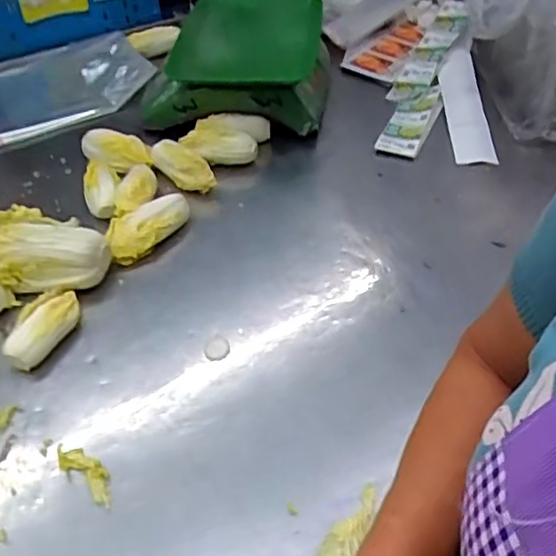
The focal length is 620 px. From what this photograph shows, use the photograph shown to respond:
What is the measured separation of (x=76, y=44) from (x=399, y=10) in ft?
1.920

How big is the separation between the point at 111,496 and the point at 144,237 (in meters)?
0.332

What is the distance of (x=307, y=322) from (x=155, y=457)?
0.735 feet

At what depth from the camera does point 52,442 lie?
2.024ft

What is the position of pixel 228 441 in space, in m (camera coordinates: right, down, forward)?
(-0.050, 0.164, 0.622)

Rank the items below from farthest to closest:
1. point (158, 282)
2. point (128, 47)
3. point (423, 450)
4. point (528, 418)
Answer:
point (128, 47) > point (158, 282) > point (423, 450) > point (528, 418)

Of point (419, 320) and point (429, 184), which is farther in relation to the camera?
point (429, 184)

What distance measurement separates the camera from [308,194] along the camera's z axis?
2.828 ft

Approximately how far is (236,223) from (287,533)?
0.415m

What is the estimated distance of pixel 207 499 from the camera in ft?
1.898

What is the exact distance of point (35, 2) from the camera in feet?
3.777

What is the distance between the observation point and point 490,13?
0.860 meters

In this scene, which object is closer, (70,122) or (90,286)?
(90,286)

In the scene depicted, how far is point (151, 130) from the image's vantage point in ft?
3.175

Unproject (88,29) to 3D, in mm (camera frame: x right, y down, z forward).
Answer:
(-342, -448, 1118)

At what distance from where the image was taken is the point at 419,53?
100.2 centimetres

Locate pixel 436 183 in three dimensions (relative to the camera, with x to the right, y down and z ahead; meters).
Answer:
(0.222, -0.133, 0.867)

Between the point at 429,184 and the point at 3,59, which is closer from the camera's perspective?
the point at 429,184

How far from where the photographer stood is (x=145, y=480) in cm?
58.8

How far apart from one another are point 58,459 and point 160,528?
124 mm

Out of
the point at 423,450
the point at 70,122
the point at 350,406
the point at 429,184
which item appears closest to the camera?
the point at 423,450

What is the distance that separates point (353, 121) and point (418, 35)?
10.35 inches

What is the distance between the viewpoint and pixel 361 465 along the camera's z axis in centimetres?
59.6
